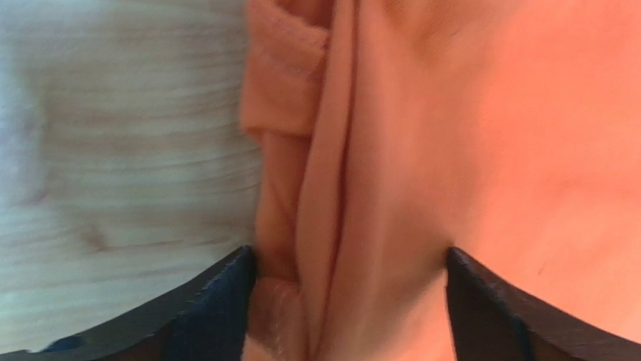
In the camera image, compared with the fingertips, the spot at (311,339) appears lower.
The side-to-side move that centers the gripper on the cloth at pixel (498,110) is 0.044 metres right.
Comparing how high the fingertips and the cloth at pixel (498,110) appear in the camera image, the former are lower.
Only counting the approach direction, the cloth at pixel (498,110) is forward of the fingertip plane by 0.027 metres.
